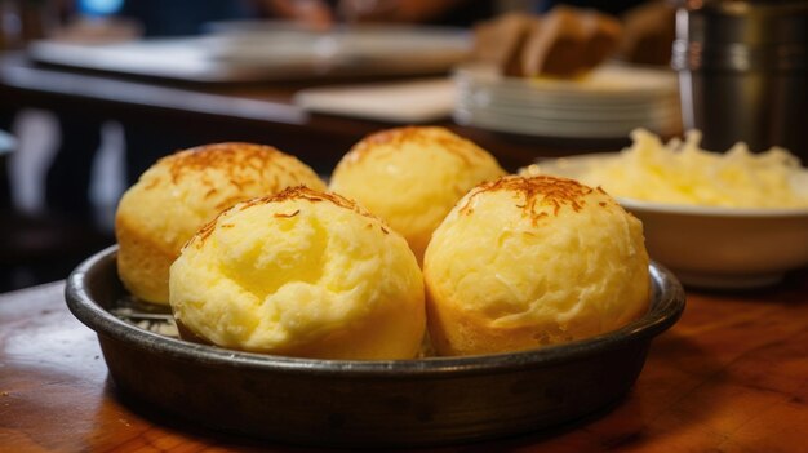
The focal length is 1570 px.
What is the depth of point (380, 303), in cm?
47.0
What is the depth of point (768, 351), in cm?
56.5
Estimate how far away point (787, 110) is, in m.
0.85
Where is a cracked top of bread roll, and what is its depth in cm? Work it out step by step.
Pixel: (300, 280)
Edges: (173, 267), (421, 293)
Span in the image = √((421 − 173)² + (293 − 267)²) = 249 px
Real span ≈ 7.5 cm
Depth = focal length × real span ÷ span in the image = 1570 × 7.5 ÷ 249 = 47.3 cm
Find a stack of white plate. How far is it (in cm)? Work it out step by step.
Pixel: (571, 102)
Edges: (457, 102), (676, 102)
Span in the image = 676 − 457 = 219 px
Real span ≈ 14.9 cm
Depth = focal length × real span ÷ span in the image = 1570 × 14.9 ÷ 219 = 106.8 cm
